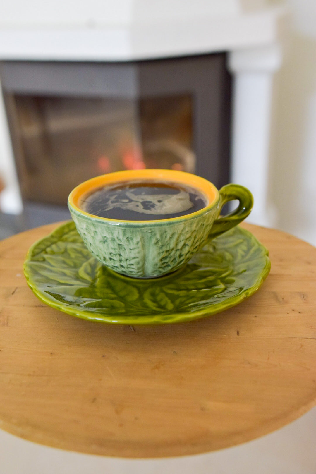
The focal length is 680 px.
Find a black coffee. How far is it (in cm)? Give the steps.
Pixel: (143, 201)
Endpoints: (81, 202), (206, 199)
Size in the image = sqrt((206 - 81)^2 + (202 - 199)^2) = 125 px
Real size: about 8.4 cm
Depth = focal length * real size / size in the image = 680 * 8.4 / 125 = 45.7 cm
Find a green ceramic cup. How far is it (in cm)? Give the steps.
Pixel: (156, 234)
Endpoints: (81, 236), (250, 210)
Size in the image = sqrt((250 - 81)^2 + (236 - 210)^2) = 171 px
Real size: about 10.8 cm
Depth = focal length * real size / size in the image = 680 * 10.8 / 171 = 42.9 cm
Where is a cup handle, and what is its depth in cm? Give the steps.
Pixel: (235, 214)
Endpoints: (214, 238), (244, 187)
Size in the image = sqrt((244 - 214)^2 + (238 - 187)^2) = 59 px
Real size: about 4.2 cm
Depth = focal length * real size / size in the image = 680 * 4.2 / 59 = 48.4 cm
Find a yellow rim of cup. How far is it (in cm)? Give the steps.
Pixel: (145, 175)
Endpoints: (69, 194), (216, 188)
Size in the image = sqrt((216 - 69)^2 + (194 - 188)^2) = 147 px
Real size: about 10.5 cm
Depth = focal length * real size / size in the image = 680 * 10.5 / 147 = 48.6 cm
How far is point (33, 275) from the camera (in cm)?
44.2
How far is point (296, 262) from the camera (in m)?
0.490
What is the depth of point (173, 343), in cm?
40.8
